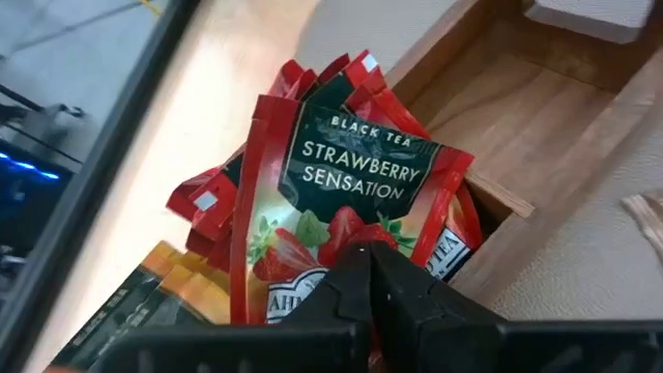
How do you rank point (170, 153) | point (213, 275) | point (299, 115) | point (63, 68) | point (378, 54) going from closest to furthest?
point (299, 115) → point (213, 275) → point (378, 54) → point (170, 153) → point (63, 68)

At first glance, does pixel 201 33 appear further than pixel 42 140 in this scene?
No

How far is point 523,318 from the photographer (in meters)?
0.118

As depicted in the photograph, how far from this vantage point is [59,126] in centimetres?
200.5

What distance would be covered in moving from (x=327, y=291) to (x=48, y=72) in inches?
125.12

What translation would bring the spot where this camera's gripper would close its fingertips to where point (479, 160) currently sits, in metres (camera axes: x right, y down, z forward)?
(0.052, -0.032, 0.035)

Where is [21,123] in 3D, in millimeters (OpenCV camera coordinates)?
(-1812, -381, 1922)

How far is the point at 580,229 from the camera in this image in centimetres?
12.1

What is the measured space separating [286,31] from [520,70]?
15.6 cm

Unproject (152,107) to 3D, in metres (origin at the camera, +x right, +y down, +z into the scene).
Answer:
(-0.146, -0.066, 0.267)

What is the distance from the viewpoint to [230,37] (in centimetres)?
26.1

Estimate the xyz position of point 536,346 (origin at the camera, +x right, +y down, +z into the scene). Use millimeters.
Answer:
(21, 16, 35)

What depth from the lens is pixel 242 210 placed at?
98 mm

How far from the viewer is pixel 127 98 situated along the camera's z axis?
10.89 inches

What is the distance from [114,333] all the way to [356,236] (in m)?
0.084

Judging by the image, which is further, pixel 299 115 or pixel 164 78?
pixel 164 78

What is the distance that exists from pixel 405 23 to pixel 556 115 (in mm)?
100

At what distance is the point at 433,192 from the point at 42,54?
3.398 metres

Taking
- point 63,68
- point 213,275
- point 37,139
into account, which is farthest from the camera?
point 63,68

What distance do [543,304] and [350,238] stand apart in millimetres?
75

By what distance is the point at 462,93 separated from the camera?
0.529 feet

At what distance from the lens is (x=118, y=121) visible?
0.269m

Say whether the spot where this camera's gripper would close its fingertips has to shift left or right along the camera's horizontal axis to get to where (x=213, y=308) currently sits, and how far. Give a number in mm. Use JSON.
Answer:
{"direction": "left", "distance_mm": 51}

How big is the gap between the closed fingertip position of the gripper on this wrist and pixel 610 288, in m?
0.084

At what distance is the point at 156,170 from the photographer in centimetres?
23.3

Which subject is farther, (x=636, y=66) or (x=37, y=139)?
(x=37, y=139)

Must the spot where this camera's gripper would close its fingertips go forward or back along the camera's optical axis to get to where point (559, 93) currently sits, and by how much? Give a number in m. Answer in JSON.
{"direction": "forward", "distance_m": 0.034}
